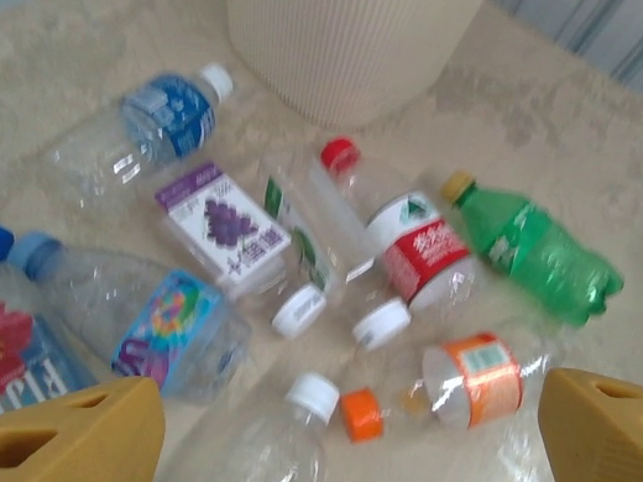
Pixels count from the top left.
Query: what depth is the pale pink bin near x=360, y=10 at
[centimetres] Round it. Say it as you would aloud.
Result: Thirty-four centimetres
Query: At what distance from the camera does the spot at x=47, y=35 appear, in centimetres? Round it. Say it as you would aloud.
Result: Forty-six centimetres
Query: depth from camera for the spot at x=630, y=211
[centimetres] Round it. Say it as you would aloud.
Result: Forty-eight centimetres
Query: Kindly provide the distance between the spot at x=47, y=35 and the pale pink bin near x=360, y=10. [centimetres] Round it. Say it as you would aloud.
Result: Thirty-one centimetres
Query: Give the depth of the spot at x=104, y=100 relative to the camera. [centimetres] Round it. Say it as you would aloud.
Result: Forty-three centimetres
Query: How far away does the spot at x=74, y=271 sit from the point where this was shot, in centimetres? Round it. Say it as you would aloud.
Result: Thirty-one centimetres
